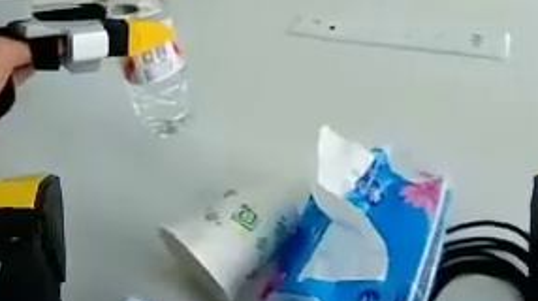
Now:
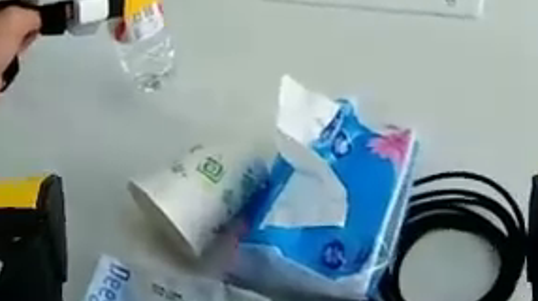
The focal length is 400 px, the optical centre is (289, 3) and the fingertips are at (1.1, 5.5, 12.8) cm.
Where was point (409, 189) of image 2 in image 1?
[441, 237]
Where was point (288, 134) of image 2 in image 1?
[326, 188]
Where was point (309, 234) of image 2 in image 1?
[347, 285]
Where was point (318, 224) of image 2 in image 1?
[359, 278]
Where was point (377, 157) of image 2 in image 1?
[410, 206]
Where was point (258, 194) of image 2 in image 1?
[291, 241]
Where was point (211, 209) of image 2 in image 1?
[245, 257]
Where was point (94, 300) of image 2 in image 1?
out of view
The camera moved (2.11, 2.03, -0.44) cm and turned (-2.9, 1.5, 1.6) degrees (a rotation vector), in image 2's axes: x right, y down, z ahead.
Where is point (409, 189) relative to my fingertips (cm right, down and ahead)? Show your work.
In image 1: (441, 237)
Lens distortion: too large to triangulate
Depth: about 22.8 cm
Right of the camera: about 7.6 cm
Down from the camera: about 11.9 cm
Offset = (right, down, depth) - fingertips = (7.6, 11.9, 22.8) - (1.1, 5.5, 12.8) = (6.5, 6.4, 10.0) cm
Between the fingers? no
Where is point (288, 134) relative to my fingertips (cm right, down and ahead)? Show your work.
In image 1: (326, 188)
Lens distortion: too large to triangulate
Depth: about 23.5 cm
Right of the camera: about -0.1 cm
Down from the camera: about 8.0 cm
Offset = (right, down, depth) - fingertips = (-0.1, 8.0, 23.5) - (1.1, 5.5, 12.8) = (-1.2, 2.5, 10.7) cm
Between the fingers? no
